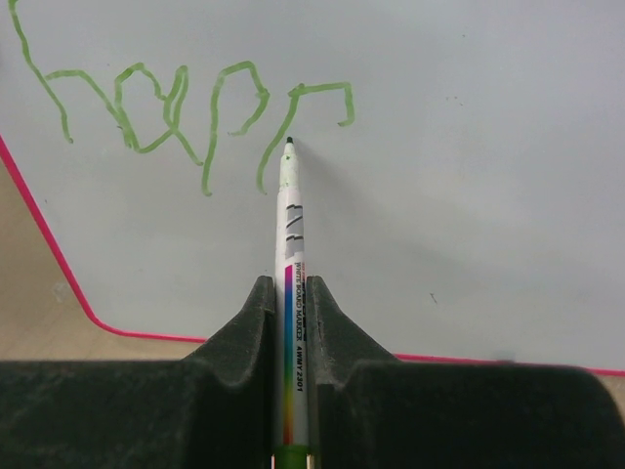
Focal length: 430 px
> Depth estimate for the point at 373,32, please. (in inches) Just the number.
6.5
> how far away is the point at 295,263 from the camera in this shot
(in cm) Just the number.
14.3
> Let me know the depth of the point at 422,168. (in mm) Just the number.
203
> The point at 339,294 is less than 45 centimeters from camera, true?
yes
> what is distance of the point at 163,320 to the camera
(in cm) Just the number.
29.7
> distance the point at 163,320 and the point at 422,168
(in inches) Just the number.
8.1
